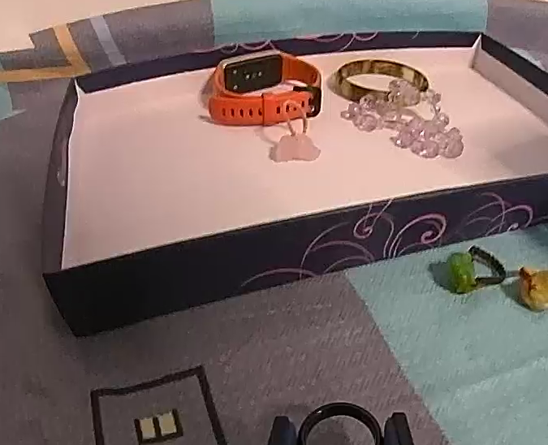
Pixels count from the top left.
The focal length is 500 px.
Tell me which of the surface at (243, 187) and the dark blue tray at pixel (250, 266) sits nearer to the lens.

dark blue tray at pixel (250, 266)

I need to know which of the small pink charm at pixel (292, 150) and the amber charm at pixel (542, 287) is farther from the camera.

small pink charm

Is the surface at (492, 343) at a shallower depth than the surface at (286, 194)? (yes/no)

Yes

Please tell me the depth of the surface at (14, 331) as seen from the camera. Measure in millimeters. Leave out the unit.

173

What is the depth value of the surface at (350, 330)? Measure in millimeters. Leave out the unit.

170

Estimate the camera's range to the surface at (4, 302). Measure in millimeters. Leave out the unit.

185

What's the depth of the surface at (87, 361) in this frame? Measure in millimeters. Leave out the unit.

162

